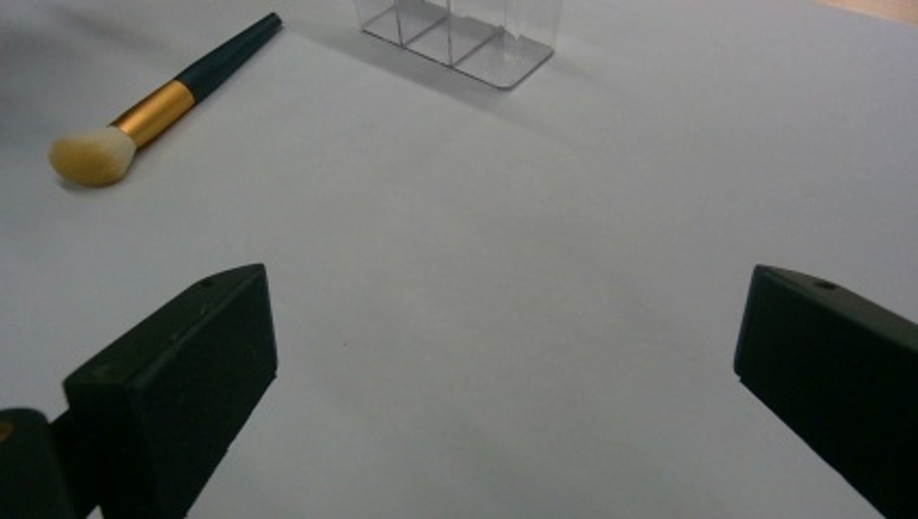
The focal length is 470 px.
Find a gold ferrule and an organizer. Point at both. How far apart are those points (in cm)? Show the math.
Gold ferrule: pixel (143, 122), depth ≈ 25.3 cm
Organizer: pixel (483, 37), depth ≈ 26.2 cm
Offset in the image plane ≈ 19.1 cm
Depth offset = 26.2 - 25.3 = 0.9 cm
Straight-line distance = sqrt(offset in the image plane^2 + depth offset^2) = sqrt(19.1^2 + 0.9^2) = 19.1 cm
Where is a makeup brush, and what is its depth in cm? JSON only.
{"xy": [89, 156], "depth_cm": 23.2}
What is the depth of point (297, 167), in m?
0.25
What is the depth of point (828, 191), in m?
0.23
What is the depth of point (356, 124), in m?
0.27
